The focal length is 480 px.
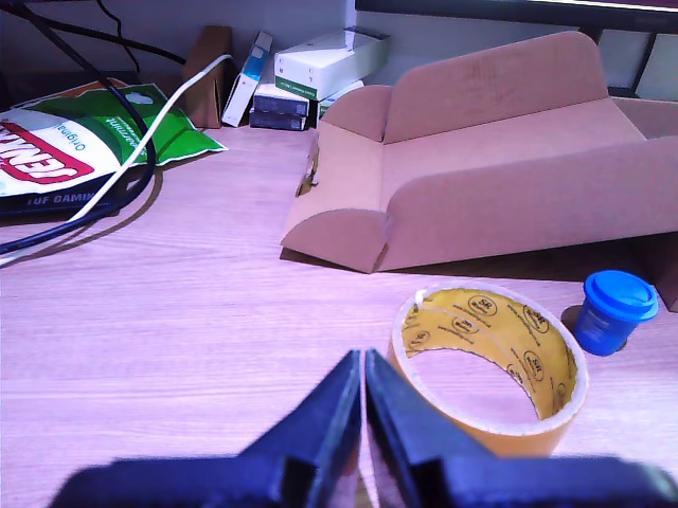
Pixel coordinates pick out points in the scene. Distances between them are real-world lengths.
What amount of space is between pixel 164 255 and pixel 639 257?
33.4cm

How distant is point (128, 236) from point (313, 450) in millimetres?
298

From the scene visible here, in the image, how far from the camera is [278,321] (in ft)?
0.927

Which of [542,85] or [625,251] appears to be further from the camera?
[542,85]

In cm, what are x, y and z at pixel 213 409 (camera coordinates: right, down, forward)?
(-6.7, 7.1, 23.5)

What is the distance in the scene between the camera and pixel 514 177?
10.80 inches

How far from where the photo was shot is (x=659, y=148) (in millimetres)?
256

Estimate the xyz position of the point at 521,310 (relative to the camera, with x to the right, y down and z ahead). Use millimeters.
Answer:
(83, 23, 235)

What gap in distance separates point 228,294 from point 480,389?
15.8 cm

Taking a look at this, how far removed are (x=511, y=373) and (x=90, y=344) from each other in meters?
0.228

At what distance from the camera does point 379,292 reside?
1.009ft

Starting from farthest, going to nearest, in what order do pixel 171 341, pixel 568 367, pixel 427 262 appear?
pixel 427 262
pixel 171 341
pixel 568 367

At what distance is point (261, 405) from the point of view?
238mm

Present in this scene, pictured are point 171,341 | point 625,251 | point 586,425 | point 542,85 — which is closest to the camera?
point 586,425

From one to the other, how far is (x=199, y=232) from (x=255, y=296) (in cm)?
8.1

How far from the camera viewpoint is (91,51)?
1.859ft

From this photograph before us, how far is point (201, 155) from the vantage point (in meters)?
0.431

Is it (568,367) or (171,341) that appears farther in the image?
(171,341)

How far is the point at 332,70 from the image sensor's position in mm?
457

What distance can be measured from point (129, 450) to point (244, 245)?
15.7 cm

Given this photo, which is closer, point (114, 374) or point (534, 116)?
point (114, 374)

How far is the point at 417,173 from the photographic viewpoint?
0.408 m

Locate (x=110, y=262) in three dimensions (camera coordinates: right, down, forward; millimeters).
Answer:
(-156, -1, 312)
